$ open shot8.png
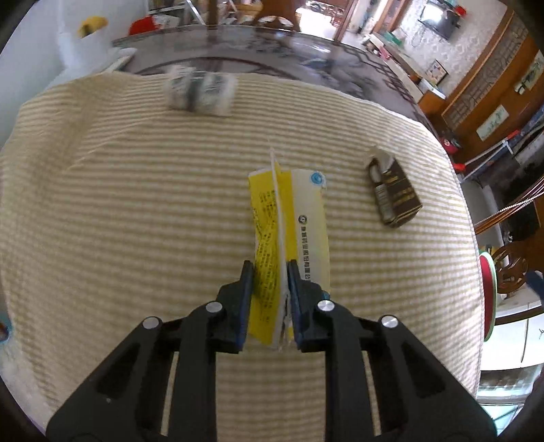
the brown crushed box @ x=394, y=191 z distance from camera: 0.188 metres
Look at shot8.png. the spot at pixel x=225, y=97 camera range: 0.182 metres
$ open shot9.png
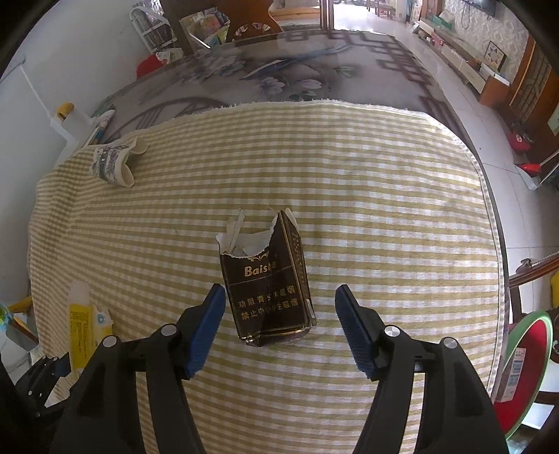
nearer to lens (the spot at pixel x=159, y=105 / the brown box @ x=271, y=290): the brown box @ x=271, y=290
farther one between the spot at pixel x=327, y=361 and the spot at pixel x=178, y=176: the spot at pixel x=178, y=176
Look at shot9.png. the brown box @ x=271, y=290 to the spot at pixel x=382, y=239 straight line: 0.085 metres
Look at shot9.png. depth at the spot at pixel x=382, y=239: 0.139 metres
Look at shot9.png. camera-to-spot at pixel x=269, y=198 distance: 0.167 metres
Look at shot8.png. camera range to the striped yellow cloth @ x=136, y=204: 0.156 metres
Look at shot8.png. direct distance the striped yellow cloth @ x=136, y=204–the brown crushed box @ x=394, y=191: 0.246 metres
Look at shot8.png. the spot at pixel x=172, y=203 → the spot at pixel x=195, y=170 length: 0.038 metres
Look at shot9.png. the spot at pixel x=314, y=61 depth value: 0.237 metres
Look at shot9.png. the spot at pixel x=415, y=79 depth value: 0.198 metres
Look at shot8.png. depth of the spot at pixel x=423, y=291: 0.173 metres
